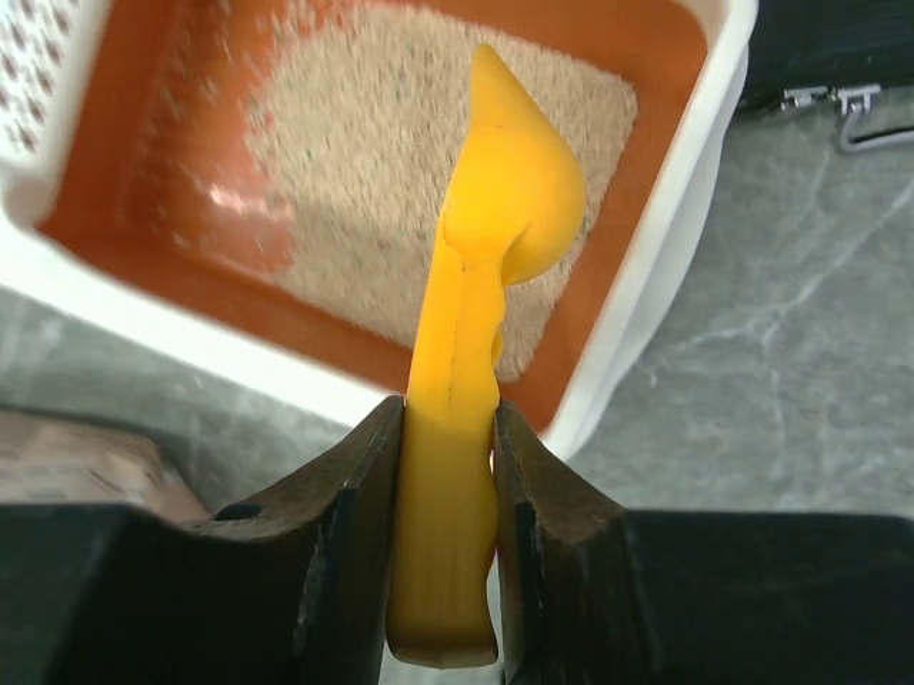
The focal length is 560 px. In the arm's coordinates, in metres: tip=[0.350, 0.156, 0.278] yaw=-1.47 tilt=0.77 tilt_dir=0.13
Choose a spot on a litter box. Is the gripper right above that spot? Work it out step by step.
Litter box: pixel (103, 167)
Where the gripper would land: (447, 409)
Error right in the picture ≈ -0.236 m
Error up in the picture ≈ 0.107 m
Picture right, in the arm's axes = (cos(yaw), sin(yaw)) = (cos(-1.47), sin(-1.47)) = (0.101, -0.995)
Picture up, in the arm's axes = (-sin(yaw), cos(yaw)) = (0.995, 0.101)
Move = error right · picture right + error up · picture up = -0.236 · (0.101, -0.995) + 0.107 · (0.995, 0.101) = (0.083, 0.246) m
New position = tip + move = (0.350, 0.156) + (0.083, 0.246) = (0.433, 0.402) m
Distance to move = √(0.083² + 0.246²) = 0.260 m
Lined up (within 0.02 m)? 0.260 ≥ 0.02, so no
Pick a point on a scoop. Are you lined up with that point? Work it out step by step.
Scoop: pixel (511, 213)
Where the gripper would land: (447, 409)
Error right in the picture ≈ 0.017 m
Error up in the picture ≈ 0.054 m
Picture right, in the arm's axes = (cos(yaw), sin(yaw)) = (cos(-1.47), sin(-1.47)) = (0.101, -0.995)
Picture up, in the arm's axes = (-sin(yaw), cos(yaw)) = (0.995, 0.101)
Move = error right · picture right + error up · picture up = 0.017 · (0.101, -0.995) + 0.054 · (0.995, 0.101) = (0.055, -0.011) m
New position = tip + move = (0.350, 0.156) + (0.055, -0.011) = (0.405, 0.145) m
Distance to move = √(0.055² + (-0.011)²) = 0.056 m
Lined up (within 0.02 m)? 0.056 ≥ 0.02, so no
